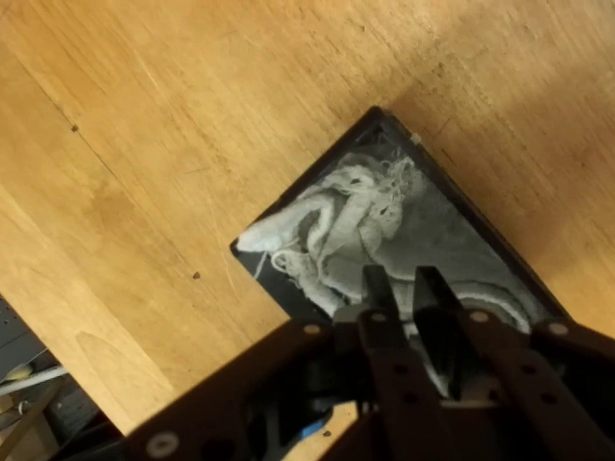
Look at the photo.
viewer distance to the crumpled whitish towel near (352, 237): 195 mm
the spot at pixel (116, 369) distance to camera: 381 mm
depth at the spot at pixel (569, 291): 292 mm
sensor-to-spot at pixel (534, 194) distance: 283 mm
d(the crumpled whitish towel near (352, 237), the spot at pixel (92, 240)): 243 mm
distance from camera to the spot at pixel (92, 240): 357 mm
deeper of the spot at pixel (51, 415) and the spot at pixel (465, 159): The spot at pixel (51, 415)
